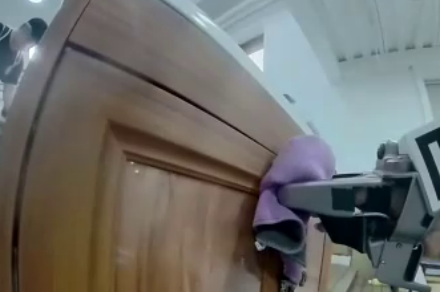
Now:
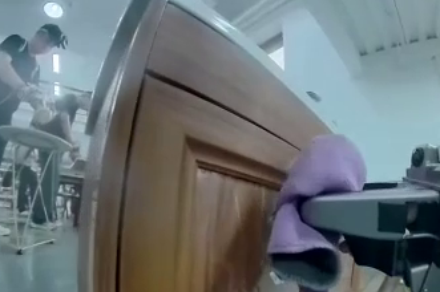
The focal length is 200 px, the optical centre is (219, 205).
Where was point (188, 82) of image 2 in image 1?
[122, 57]
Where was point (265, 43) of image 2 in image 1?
[245, 43]
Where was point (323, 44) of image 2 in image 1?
[303, 48]
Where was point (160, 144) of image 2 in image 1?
[76, 129]
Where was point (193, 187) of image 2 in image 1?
[121, 184]
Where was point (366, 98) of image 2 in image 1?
[341, 103]
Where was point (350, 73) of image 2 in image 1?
[327, 78]
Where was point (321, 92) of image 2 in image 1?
[295, 94]
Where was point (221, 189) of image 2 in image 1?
[160, 186]
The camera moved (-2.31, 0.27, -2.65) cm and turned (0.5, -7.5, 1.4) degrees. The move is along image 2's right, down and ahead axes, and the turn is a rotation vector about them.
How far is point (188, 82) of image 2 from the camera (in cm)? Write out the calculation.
Match in image 1: (122, 57)
Lens distortion: too large to triangulate
Estimated depth ≈ 12.8 cm
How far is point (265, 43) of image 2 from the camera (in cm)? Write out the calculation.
Match in image 1: (245, 43)
Lens distortion: too large to triangulate
Estimated depth ≈ 380.8 cm
